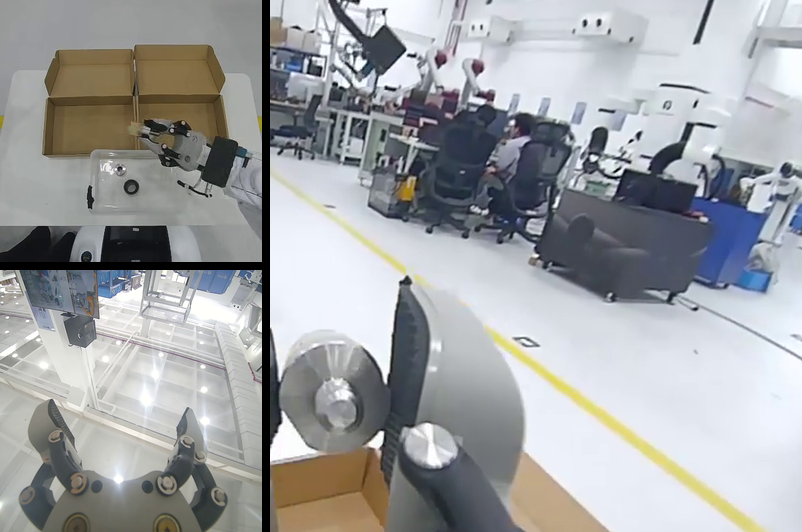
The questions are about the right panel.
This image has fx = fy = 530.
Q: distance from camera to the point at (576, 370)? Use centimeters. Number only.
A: 240.1
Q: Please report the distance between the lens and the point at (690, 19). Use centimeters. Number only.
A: 562.1
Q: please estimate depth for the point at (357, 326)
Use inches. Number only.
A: 86.8
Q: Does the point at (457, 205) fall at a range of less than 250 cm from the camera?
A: No
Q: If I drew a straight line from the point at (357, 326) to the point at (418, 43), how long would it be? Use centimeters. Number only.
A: 475.3
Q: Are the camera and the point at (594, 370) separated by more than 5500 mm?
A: No
